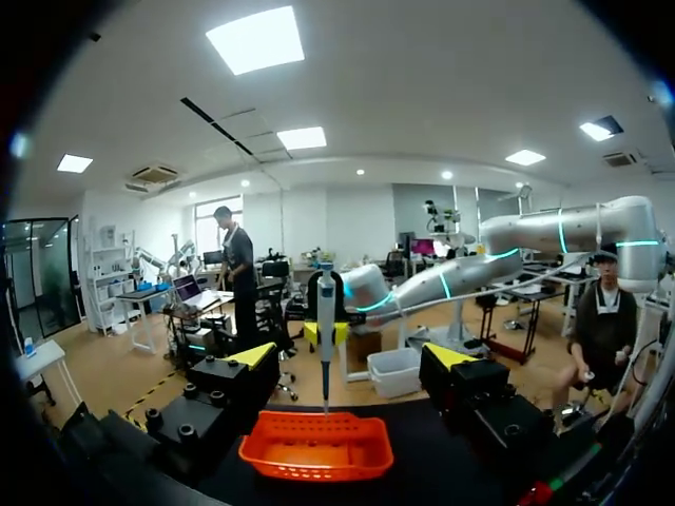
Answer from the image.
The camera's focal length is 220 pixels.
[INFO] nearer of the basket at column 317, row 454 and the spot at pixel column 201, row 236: the basket at column 317, row 454
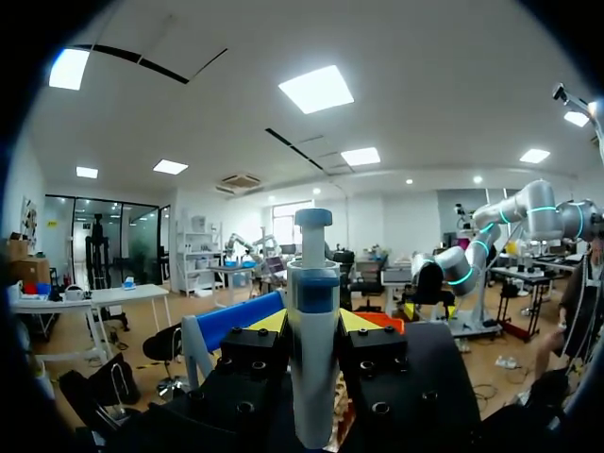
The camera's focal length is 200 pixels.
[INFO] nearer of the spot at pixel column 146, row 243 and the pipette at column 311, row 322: the pipette at column 311, row 322
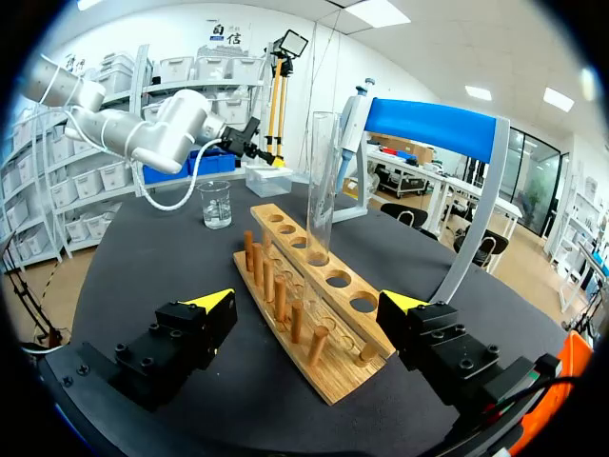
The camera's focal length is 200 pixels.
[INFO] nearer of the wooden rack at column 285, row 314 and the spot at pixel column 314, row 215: the spot at pixel column 314, row 215
